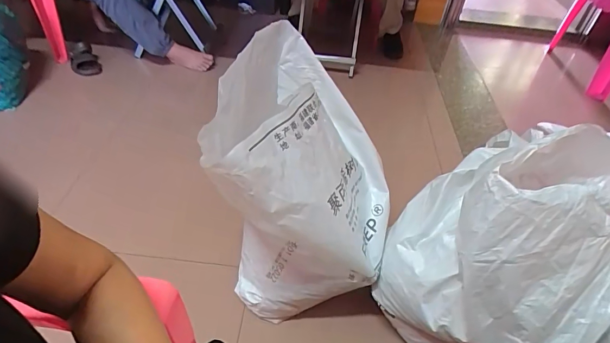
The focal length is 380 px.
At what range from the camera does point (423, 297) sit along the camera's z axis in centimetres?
68.9

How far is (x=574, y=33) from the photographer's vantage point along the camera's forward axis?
7.540ft

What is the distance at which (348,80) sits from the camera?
5.778 feet

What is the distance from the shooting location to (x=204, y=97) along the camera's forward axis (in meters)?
1.557

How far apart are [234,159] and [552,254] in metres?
0.490

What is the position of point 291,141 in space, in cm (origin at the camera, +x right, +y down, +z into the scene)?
(-2.2, -4.9, 61.8)

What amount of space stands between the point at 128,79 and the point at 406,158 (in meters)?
1.255

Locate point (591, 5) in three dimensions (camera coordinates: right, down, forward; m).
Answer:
(1.590, -0.924, 2.095)

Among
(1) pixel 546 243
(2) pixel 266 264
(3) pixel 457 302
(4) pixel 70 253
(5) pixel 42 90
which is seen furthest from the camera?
(5) pixel 42 90

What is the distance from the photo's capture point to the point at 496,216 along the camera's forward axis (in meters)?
0.564

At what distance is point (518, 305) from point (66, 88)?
174.6 cm

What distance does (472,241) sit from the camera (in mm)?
596

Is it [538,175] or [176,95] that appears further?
[176,95]

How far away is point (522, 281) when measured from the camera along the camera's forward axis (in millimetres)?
577

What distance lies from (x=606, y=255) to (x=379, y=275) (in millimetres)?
392

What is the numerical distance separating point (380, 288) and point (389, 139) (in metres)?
1.018

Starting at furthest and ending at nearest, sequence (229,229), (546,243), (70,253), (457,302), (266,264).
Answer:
(229,229)
(266,264)
(457,302)
(546,243)
(70,253)

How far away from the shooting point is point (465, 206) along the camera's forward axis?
61.0 centimetres

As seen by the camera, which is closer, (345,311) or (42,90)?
(345,311)

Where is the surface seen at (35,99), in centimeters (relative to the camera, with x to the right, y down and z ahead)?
(-108.1, -28.8, 150.9)

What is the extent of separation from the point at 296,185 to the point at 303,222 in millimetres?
67

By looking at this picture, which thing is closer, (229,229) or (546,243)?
(546,243)

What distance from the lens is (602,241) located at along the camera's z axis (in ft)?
1.826
